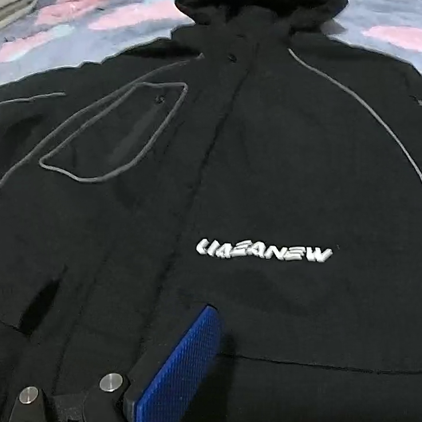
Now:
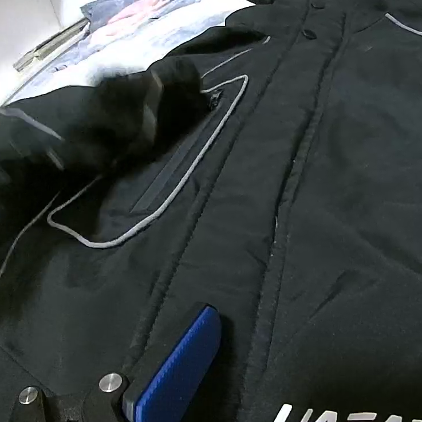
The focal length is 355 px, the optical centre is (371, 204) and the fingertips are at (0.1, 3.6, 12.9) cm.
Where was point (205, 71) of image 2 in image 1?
[152, 73]
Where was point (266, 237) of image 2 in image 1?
[184, 206]
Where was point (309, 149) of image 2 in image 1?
[219, 147]
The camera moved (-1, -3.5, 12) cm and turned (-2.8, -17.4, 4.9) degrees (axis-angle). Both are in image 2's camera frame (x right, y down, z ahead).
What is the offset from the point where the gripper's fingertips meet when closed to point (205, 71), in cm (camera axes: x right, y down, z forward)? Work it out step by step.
Match in image 1: (152, 73)
Lens distortion: too large to triangulate
Depth by eye ≈ 28.2 cm
Right of the camera ≈ -15.2 cm
Down from the camera ≈ -12.2 cm
Offset = (right, down, depth) − fingertips = (-15.2, -12.2, 28.2) − (0.1, 3.6, 12.9) = (-15.3, -15.8, 15.3) cm
Between the fingers? no
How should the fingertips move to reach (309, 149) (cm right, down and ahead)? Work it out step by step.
Match in image 1: (219, 147)
Lens distortion: too large to triangulate
Depth by eye ≈ 17.3 cm
Right of the camera = (x − centre x) × depth ÷ focal length = (309 − 371) × 17.3 ÷ 355 = -3.0 cm
Down from the camera = (y − centre y) × depth ÷ focal length = (149 − 204) × 17.3 ÷ 355 = -2.7 cm
Offset = (right, down, depth) − fingertips = (-3.0, -2.7, 17.3) − (0.1, 3.6, 12.9) = (-3.1, -6.3, 4.4) cm
Between the fingers? no
